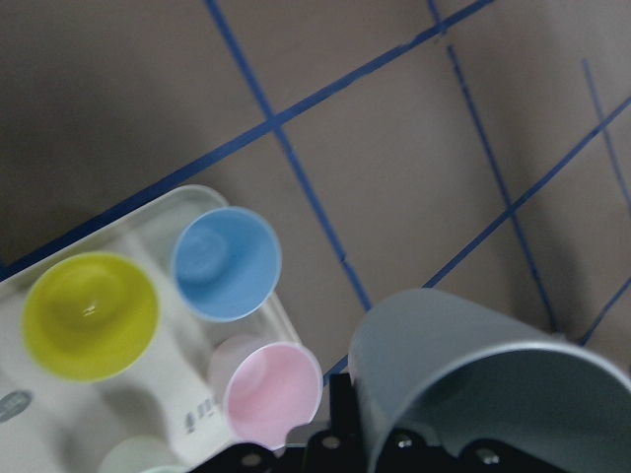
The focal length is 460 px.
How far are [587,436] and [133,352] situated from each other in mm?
291

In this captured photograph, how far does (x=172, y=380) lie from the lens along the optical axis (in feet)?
1.257

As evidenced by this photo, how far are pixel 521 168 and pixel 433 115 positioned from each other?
0.198m

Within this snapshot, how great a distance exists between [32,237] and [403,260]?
1.261ft

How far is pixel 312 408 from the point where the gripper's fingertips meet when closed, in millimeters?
257

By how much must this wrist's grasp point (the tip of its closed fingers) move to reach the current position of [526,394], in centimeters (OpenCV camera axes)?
(6.1, -0.2, 0.1)

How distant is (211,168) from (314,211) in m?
0.119

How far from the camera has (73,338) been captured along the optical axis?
331 mm

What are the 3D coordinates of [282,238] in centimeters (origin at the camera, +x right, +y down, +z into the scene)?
(-3.6, 0.1, 46.0)

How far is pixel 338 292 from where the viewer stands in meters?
0.498

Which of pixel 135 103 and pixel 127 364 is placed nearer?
pixel 127 364

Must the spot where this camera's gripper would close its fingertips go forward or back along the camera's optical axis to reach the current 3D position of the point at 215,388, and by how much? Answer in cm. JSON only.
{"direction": "forward", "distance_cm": 22.5}

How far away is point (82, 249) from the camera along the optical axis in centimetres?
35.1

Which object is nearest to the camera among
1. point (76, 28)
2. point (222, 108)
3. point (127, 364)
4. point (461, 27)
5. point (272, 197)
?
point (127, 364)

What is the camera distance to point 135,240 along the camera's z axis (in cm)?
37.6

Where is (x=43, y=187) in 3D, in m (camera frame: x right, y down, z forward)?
(-0.206, -0.038, 0.343)

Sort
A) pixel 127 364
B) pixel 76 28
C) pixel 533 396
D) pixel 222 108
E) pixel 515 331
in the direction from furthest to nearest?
pixel 222 108 → pixel 76 28 → pixel 127 364 → pixel 533 396 → pixel 515 331

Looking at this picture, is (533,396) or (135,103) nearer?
(533,396)

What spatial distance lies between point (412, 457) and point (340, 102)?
17.63 inches

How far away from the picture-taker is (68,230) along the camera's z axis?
0.350m

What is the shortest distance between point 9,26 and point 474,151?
1.764 feet

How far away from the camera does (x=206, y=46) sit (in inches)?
16.54

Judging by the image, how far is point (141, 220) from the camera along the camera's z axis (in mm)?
381

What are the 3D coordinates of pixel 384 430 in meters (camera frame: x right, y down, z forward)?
(0.016, 0.046, 0.110)

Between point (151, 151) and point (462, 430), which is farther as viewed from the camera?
point (151, 151)

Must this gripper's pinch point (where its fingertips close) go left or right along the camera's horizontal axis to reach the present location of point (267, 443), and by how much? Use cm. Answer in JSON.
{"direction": "left", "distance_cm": 5.5}

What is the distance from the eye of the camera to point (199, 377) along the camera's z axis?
0.399 metres
